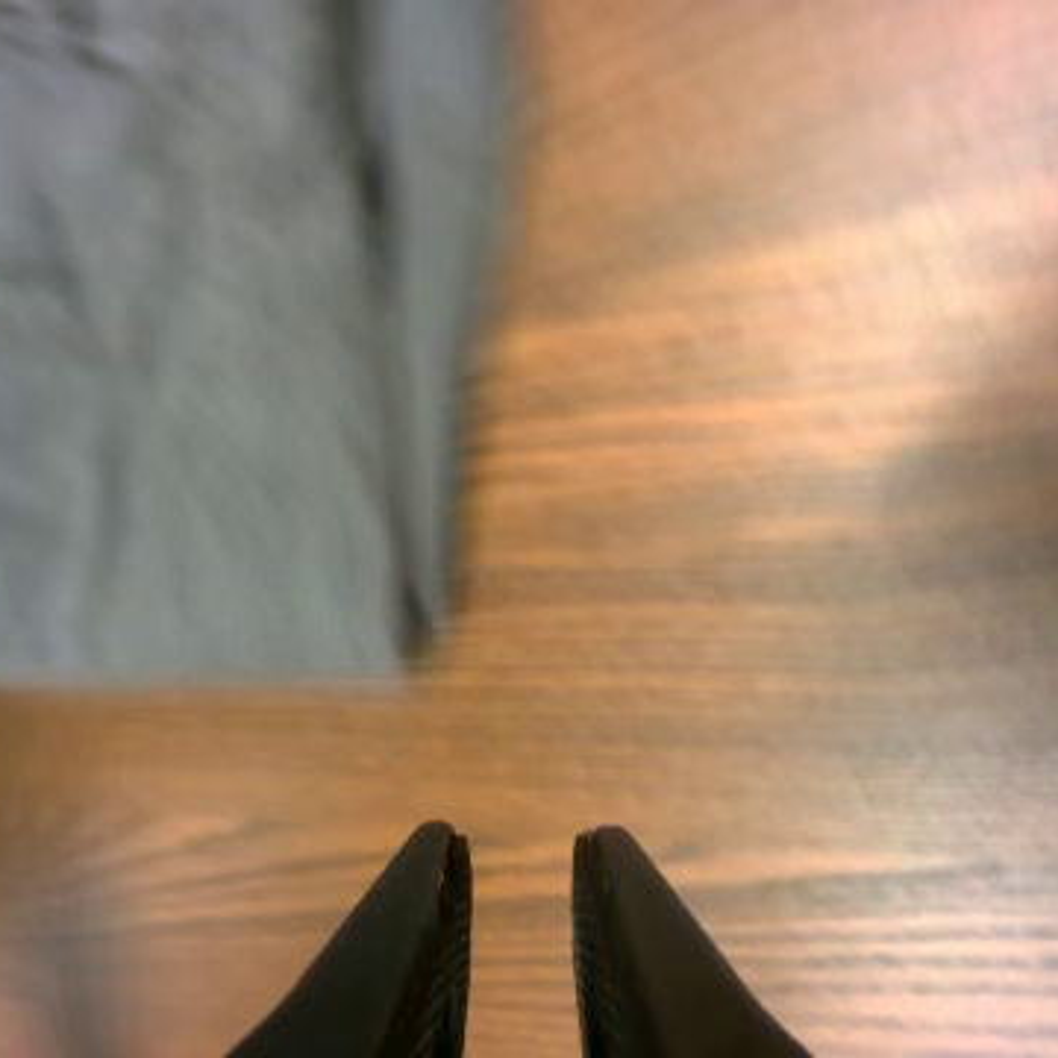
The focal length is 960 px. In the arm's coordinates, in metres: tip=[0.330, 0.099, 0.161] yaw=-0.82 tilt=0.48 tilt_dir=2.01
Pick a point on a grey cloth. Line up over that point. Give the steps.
Grey cloth: at (72, 459)
Going straight down, the gripper lands at: (824, 493)
Offset right in the image ~ -0.289 m
Offset up in the image ~ -0.021 m (measured in the arm's xy plane; from this camera angle, the point appears above the landing spot)
Image right, in the arm's axes = (cos(yaw), sin(yaw)) = (cos(-0.82), sin(-0.82)) = (0.682, -0.731)
Image up, in the arm's axes = (-sin(yaw), cos(yaw)) = (0.731, 0.682)
Move = offset right * image right + offset up * image up = -0.289 * (0.682, -0.731) + (-0.021) * (0.731, 0.682) = (-0.212, 0.197) m
New position = tip + move = (0.330, 0.099) + (-0.212, 0.197) = (0.118, 0.296) m
Distance to move = sqrt((-0.212)**2 + 0.197**2) = 0.289 m
Lined up before moving (within 0.02 m)? 0.289 >= 0.02, so no
